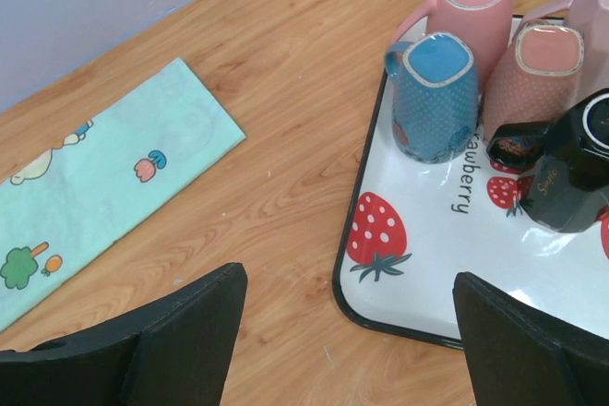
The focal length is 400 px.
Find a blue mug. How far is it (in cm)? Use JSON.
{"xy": [434, 78], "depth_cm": 31.0}
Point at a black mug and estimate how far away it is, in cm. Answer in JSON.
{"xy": [605, 142], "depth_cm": 26.4}
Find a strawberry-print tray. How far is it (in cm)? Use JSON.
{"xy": [428, 221], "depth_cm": 38.1}
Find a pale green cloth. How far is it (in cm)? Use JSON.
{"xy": [97, 184], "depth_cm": 44.8}
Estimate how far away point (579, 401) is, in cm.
6.6
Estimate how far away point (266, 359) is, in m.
0.367
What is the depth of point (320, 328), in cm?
36.9
